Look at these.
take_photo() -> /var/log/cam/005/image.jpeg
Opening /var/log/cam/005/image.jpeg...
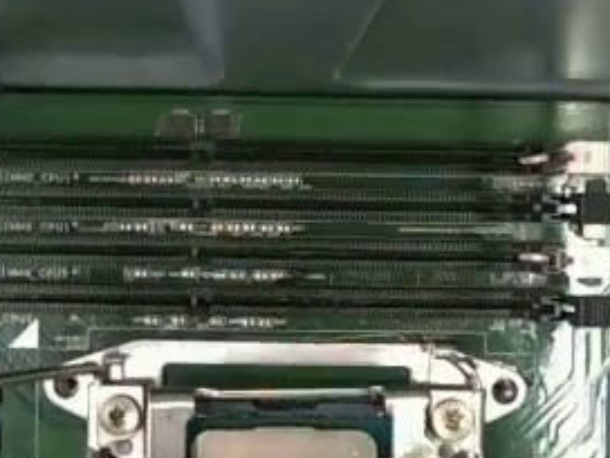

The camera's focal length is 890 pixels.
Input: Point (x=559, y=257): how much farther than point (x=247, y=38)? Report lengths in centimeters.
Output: 4.0 centimetres.
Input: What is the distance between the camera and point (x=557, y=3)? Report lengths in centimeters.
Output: 11.8 centimetres.
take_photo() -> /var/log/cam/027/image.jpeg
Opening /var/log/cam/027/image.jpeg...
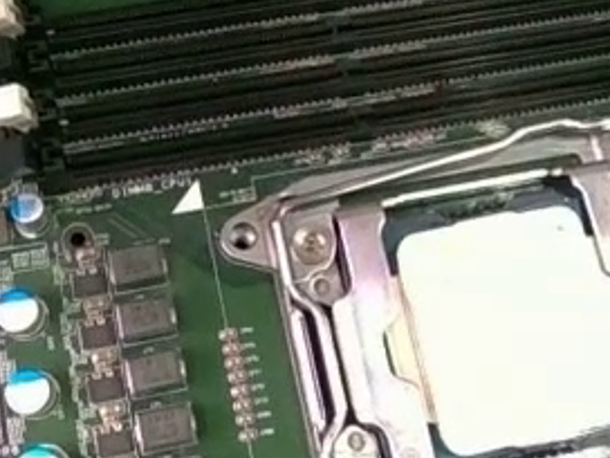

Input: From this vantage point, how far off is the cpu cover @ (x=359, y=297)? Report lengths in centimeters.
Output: 17.2 centimetres.
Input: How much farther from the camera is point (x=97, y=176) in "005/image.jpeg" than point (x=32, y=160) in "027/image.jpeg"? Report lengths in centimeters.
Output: 2.6 centimetres.
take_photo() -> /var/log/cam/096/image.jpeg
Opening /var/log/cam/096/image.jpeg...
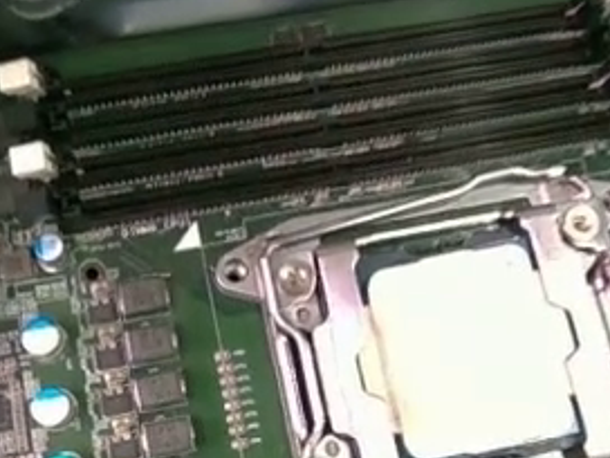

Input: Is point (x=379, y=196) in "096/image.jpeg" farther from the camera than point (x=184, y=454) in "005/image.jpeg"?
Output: Yes.
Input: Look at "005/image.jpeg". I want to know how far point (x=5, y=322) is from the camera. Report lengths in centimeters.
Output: 18.9 centimetres.
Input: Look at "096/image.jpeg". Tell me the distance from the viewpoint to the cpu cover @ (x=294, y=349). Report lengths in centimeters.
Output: 20.0 centimetres.
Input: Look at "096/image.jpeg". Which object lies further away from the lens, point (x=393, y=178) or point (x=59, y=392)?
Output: Point (x=393, y=178).
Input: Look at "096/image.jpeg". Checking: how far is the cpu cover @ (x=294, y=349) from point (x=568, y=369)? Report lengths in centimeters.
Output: 6.1 centimetres.
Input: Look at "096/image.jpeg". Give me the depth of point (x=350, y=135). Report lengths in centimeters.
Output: 21.6 centimetres.
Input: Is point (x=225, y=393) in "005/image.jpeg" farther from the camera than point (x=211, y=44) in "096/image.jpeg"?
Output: No.
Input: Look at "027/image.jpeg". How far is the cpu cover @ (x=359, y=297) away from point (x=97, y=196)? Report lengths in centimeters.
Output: 5.6 centimetres.
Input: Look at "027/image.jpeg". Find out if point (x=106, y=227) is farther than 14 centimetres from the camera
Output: Yes.
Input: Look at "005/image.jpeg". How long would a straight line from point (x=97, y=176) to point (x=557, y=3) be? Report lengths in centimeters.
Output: 10.6 centimetres.
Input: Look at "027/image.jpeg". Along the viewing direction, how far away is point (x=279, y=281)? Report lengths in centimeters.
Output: 17.4 centimetres.
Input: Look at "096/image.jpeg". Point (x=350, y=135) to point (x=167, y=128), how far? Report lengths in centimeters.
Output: 4.4 centimetres.
